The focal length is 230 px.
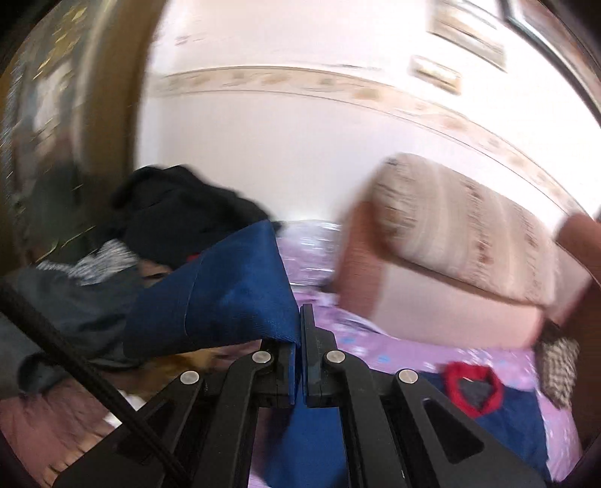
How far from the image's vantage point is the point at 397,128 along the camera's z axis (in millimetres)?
560

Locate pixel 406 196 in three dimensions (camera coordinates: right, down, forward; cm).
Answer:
(21.5, -10.8, 41.5)

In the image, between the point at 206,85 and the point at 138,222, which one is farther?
the point at 206,85

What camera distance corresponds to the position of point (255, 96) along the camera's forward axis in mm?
591

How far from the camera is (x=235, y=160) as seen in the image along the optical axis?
2.247 feet

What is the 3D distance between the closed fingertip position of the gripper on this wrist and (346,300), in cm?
40.0

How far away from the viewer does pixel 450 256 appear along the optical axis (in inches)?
16.36

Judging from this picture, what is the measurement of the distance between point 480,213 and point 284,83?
2.145ft

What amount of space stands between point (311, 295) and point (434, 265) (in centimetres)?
27.6

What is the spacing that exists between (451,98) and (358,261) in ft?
1.986

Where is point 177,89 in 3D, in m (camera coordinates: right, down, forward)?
(-0.446, -0.594, 0.602)

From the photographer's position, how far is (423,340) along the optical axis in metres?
0.488

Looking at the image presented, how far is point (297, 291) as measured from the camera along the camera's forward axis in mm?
453

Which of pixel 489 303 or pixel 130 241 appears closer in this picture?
pixel 130 241

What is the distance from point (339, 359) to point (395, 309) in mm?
469

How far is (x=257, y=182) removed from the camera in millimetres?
699

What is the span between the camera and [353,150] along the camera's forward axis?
0.609 m

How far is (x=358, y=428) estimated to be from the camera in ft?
0.143

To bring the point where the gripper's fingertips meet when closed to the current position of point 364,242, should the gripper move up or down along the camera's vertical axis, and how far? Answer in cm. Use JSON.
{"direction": "up", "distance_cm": 5.2}

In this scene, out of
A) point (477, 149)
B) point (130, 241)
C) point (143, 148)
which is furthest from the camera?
point (143, 148)

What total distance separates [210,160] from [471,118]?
0.884 meters

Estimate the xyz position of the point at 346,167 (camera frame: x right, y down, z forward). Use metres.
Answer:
(0.139, -0.242, 0.631)

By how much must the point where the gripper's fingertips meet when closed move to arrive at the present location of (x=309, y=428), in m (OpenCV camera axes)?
(0.015, 0.210, 0.117)

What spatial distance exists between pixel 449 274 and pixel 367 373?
48.9cm

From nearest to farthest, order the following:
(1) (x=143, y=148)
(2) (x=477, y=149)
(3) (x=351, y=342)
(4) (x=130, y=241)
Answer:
1. (4) (x=130, y=241)
2. (3) (x=351, y=342)
3. (2) (x=477, y=149)
4. (1) (x=143, y=148)

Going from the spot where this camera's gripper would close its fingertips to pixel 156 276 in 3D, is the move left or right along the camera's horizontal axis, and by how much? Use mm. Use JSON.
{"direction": "left", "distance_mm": 236}

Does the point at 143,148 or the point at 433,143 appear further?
the point at 143,148
